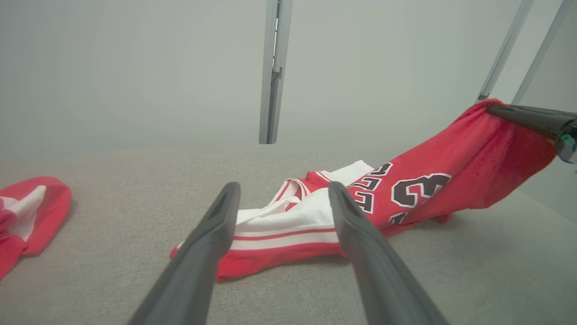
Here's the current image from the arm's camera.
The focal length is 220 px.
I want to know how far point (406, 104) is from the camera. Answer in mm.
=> 880 mm
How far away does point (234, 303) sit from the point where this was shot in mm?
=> 182 mm
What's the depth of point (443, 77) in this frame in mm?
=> 864 mm
